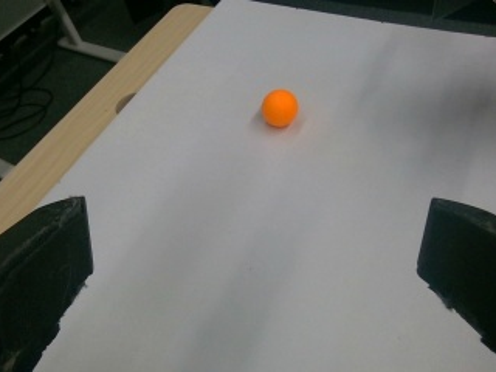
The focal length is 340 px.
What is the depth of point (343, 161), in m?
0.353
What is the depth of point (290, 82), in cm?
42.2
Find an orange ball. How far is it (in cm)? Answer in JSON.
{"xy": [281, 101], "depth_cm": 36.0}
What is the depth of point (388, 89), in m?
0.395
